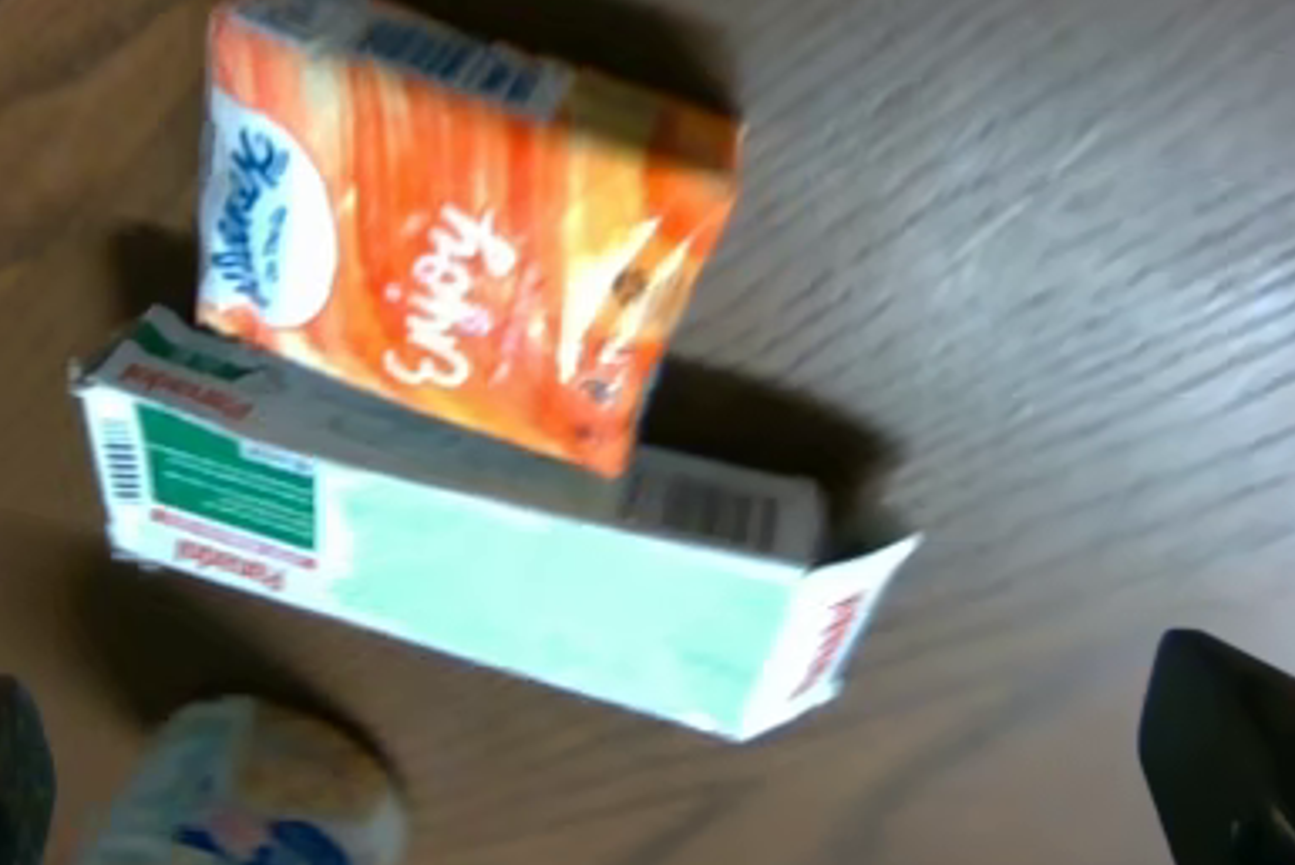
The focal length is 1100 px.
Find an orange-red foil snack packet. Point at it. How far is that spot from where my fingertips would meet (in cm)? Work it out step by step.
Where the fingertips would meet: at (569, 753), depth ≈ 9.5 cm
Orange-red foil snack packet: at (465, 200), depth ≈ 14.5 cm
Forward = object depth - fingertip depth = 14.5 - 9.5 = 5.0 cm
Right of the fingertips ≈ -1.4 cm
Down from the fingertips ≈ -5.5 cm
Total distance = √(forward² + right² + down²) = √(5.0² + (-1.4)² + (-5.5)²) = 7.6 cm
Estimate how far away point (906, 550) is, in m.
0.179
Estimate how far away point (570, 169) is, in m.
0.141
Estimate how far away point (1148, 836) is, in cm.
21.7
